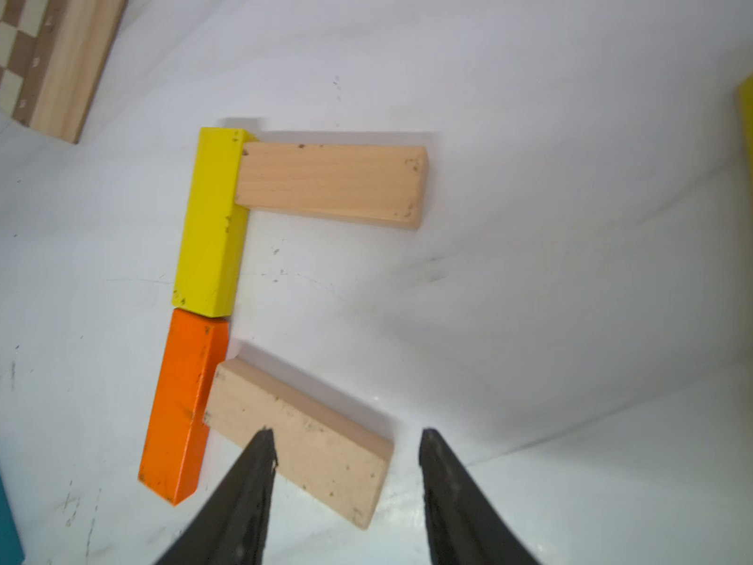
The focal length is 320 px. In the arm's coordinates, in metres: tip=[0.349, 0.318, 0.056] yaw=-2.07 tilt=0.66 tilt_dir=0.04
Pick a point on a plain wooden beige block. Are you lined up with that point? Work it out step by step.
Plain wooden beige block: at (334, 457)
Where the gripper would land, going straight down: (383, 408)
Gap right in the image ≈ -0.016 m
Gap up in the image ≈ -0.016 m
Image right, in the arm's axes = (cos(yaw), sin(yaw)) = (cos(-2.07), sin(-2.07)) = (-0.479, -0.878)
Image up, in the arm's axes = (-sin(yaw), cos(yaw)) = (0.878, -0.479)
Move = gap right × image right + gap up × image up = -0.016 × (-0.479, -0.878) + (-0.016) × (0.878, -0.479) = (-0.006, 0.022) m
Target = tip + move = (0.349, 0.318) + (-0.006, 0.022) = (0.343, 0.340) m
Distance to move = √((-0.006)² + 0.022²) = 0.023 m
Lined up (within 0.02 m)? 0.023 ≥ 0.02, so no
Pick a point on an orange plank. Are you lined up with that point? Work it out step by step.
Orange plank: at (199, 336)
Where the gripper would land, going straight down: (383, 408)
Gap right in the image ≈ -0.086 m
Gap up in the image ≈ 0.027 m
Image right, in the arm's axes = (cos(yaw), sin(yaw)) = (cos(-2.07), sin(-2.07)) = (-0.479, -0.878)
Image up, in the arm's axes = (-sin(yaw), cos(yaw)) = (0.878, -0.479)
Move = gap right × image right + gap up × image up = -0.086 × (-0.479, -0.878) + 0.027 × (0.878, -0.479) = (0.065, 0.063) m
Target = tip + move = (0.349, 0.318) + (0.065, 0.063) = (0.414, 0.381) m
Distance to move = √(0.065² + 0.063²) = 0.091 m
Lined up (within 0.02 m)? 0.091 ≥ 0.02, so no
